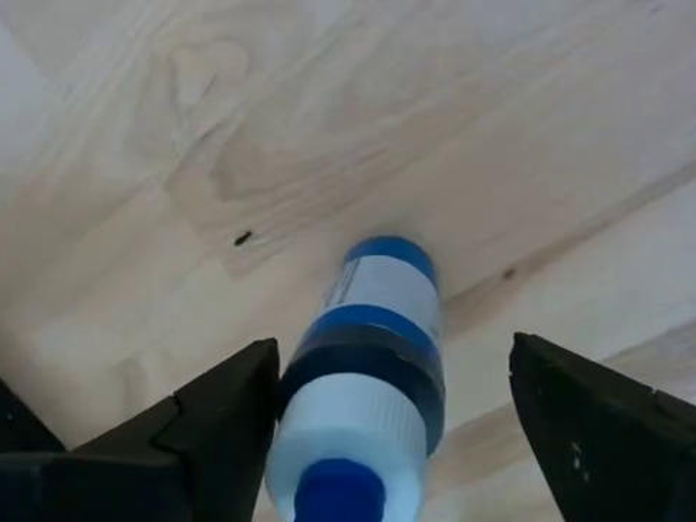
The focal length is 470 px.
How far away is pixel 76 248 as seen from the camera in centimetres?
18.7

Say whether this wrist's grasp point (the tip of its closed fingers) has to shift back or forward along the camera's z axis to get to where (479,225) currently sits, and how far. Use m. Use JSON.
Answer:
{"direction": "forward", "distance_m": 0.045}

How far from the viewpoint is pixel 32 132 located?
172 mm

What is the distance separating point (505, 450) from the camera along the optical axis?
0.601 ft

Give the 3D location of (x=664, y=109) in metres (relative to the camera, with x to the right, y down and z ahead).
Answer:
(0.091, -0.043, 0.133)

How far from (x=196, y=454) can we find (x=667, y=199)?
148mm

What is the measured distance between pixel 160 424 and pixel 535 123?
0.424ft

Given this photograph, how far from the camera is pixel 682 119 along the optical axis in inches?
5.26

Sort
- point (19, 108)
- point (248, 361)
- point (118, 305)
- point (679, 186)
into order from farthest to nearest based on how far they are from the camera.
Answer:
point (118, 305)
point (19, 108)
point (679, 186)
point (248, 361)

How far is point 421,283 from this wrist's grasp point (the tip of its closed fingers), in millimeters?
33

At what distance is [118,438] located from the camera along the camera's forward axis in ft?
0.203

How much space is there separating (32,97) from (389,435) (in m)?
0.174

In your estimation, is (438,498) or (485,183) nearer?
(485,183)

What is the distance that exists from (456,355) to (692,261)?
0.267 ft

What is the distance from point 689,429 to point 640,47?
11.2cm

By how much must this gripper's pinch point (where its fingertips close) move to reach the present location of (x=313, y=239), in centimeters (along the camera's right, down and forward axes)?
(-2.2, -2.8, 5.8)

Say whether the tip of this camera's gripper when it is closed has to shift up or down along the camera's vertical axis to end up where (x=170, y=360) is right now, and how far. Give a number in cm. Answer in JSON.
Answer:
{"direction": "down", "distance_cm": 2.2}

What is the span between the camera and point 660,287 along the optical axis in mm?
151

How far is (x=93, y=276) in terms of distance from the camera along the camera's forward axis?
0.190 metres

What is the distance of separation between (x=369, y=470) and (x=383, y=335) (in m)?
0.029

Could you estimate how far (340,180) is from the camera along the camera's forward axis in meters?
0.158

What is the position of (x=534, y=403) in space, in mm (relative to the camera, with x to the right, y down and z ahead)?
(37, 29, 93)

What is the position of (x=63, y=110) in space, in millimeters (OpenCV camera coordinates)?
(-102, -54, 167)

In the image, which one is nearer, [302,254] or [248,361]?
[248,361]

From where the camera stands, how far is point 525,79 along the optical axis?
0.137 meters

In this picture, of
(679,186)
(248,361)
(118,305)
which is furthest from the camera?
(118,305)

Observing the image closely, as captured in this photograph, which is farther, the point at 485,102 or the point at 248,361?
the point at 485,102
